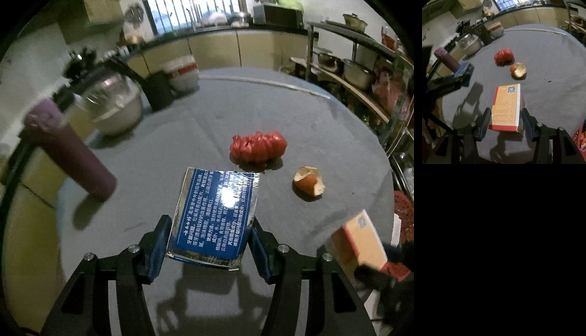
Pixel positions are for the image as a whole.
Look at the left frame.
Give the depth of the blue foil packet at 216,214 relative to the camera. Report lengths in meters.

About 0.103m from the camera.

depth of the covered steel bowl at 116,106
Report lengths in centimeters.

The camera is 31.5cm from the covered steel bowl at 116,106.

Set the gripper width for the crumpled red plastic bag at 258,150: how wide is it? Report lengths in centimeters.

4.7cm wide.

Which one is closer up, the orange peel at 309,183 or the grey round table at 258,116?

The orange peel is in front.

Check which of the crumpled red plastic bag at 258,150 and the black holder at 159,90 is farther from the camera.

Farther: the black holder

